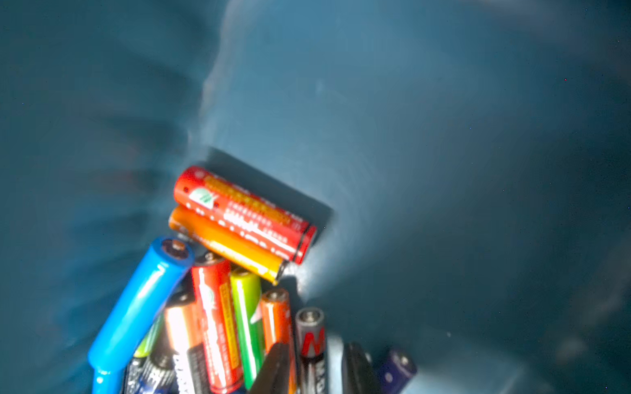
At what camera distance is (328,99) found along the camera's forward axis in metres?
0.087

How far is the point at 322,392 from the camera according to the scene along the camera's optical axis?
97 millimetres

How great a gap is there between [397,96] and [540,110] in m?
0.039

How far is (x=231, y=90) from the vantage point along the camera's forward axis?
0.300 feet

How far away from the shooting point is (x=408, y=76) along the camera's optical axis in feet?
0.271

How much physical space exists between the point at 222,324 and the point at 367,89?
86mm

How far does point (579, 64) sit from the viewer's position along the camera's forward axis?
75 millimetres

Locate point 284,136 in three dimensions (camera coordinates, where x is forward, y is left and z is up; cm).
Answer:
(9.1, 1.0, 1.9)

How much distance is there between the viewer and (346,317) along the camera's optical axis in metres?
0.098

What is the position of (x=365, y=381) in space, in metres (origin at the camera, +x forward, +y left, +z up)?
(0.073, -0.013, -0.046)

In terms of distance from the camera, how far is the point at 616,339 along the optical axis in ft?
0.253

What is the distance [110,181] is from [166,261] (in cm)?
2.7

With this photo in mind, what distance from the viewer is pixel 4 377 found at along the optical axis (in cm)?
7.3

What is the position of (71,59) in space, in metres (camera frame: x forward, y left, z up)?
(0.057, 0.051, 0.027)

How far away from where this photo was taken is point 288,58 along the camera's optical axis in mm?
87

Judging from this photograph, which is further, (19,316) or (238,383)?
(238,383)

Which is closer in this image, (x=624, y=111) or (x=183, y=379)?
(x=624, y=111)

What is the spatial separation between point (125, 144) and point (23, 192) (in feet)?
0.079

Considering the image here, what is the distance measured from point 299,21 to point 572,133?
0.274 ft

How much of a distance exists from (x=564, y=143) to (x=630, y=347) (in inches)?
2.12

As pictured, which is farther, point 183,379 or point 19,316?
point 183,379
